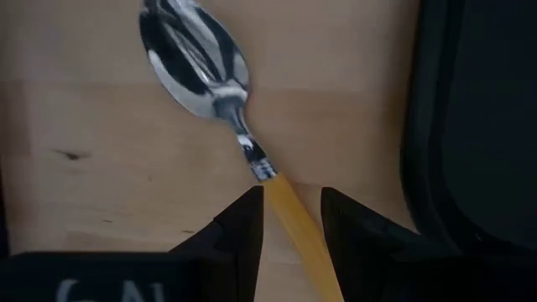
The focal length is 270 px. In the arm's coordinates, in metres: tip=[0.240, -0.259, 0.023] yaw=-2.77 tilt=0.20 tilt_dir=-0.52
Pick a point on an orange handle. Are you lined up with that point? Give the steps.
Orange handle: at (289, 205)
Spot straight below the gripper: (298, 173)
Offset right in the picture ≈ -0.003 m
Offset up in the picture ≈ -0.017 m
Picture right, in the arm's axes = (cos(yaw), sin(yaw)) = (cos(-2.77), sin(-2.77)) = (-0.932, -0.363)
Picture up, in the arm's axes = (-sin(yaw), cos(yaw)) = (0.363, -0.932)
Move = offset right × picture right + offset up × picture up = -0.003 × (-0.932, -0.363) + (-0.017) × (0.363, -0.932) = (-0.003, 0.017) m
Target = tip + move = (0.240, -0.259) + (-0.003, 0.017) = (0.237, -0.242) m
Length of the move = √((-0.003)² + 0.017²) = 0.017 m
Lined up (within 0.02 m)? 0.017 < 0.02, so yes
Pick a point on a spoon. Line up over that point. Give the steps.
Spoon: at (197, 63)
Spot straight below the gripper: (298, 173)
Offset right in the picture ≈ -0.053 m
Offset up in the picture ≈ 0.059 m
Picture right, in the arm's axes = (cos(yaw), sin(yaw)) = (cos(-2.77), sin(-2.77)) = (-0.932, -0.363)
Picture up, in the arm's axes = (-sin(yaw), cos(yaw)) = (0.363, -0.932)
Move = offset right × picture right + offset up × picture up = -0.053 × (-0.932, -0.363) + 0.059 × (0.363, -0.932) = (0.071, -0.036) m
Target = tip + move = (0.240, -0.259) + (0.071, -0.036) = (0.311, -0.295) m
Length of the move = √(0.071² + (-0.036)²) = 0.080 m
Lined up before moving (within 0.02 m)? 0.080 ≥ 0.02, so no
